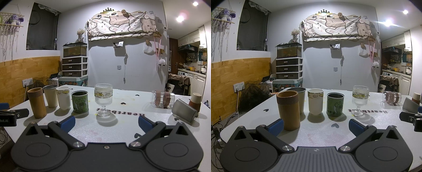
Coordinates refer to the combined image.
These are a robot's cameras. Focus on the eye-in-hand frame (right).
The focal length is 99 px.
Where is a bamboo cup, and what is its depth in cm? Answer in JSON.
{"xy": [288, 110], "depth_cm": 28.3}
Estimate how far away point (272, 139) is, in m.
0.070
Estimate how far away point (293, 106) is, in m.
0.286
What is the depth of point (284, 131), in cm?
30.1
